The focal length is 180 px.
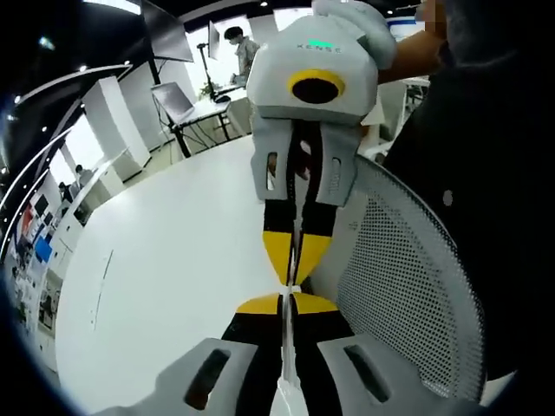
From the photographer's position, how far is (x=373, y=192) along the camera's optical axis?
191 millimetres

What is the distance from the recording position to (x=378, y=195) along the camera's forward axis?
18.5 cm

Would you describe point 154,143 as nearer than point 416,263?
No

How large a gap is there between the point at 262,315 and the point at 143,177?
12.919 ft

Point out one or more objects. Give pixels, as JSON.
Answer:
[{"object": "resealable bag", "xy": [285, 381]}]

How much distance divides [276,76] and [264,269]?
0.280 meters

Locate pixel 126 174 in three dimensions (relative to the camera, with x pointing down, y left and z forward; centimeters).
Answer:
(-77.6, 353.1, 296.7)

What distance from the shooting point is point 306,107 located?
0.094 m

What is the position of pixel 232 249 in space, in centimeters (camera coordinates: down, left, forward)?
(7.6, 9.5, 33.7)

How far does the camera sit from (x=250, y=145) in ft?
2.159

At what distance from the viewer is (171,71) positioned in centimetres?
266.9

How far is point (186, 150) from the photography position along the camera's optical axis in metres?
0.908

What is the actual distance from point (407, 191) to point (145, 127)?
202.43 inches

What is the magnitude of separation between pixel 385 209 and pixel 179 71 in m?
4.685

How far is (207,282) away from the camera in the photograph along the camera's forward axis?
29.4cm

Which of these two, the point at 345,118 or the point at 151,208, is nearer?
the point at 345,118

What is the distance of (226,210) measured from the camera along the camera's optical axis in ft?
1.377

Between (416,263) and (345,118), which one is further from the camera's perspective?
(416,263)
